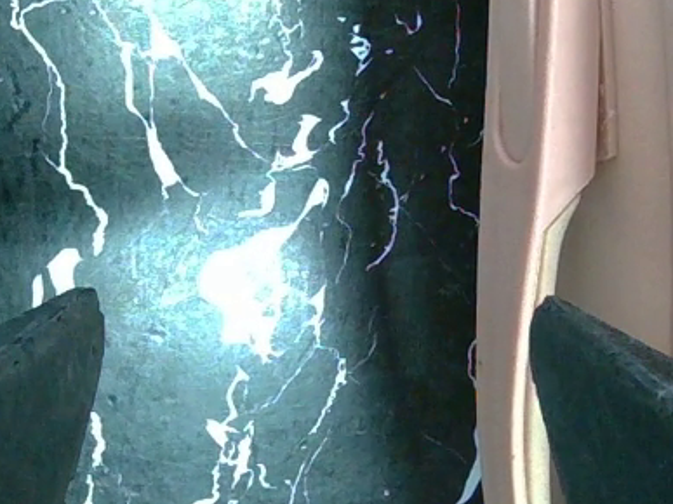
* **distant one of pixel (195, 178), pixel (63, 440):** pixel (195, 178)
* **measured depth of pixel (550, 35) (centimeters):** 14.4
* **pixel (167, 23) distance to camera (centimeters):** 19.4
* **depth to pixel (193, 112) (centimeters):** 20.4
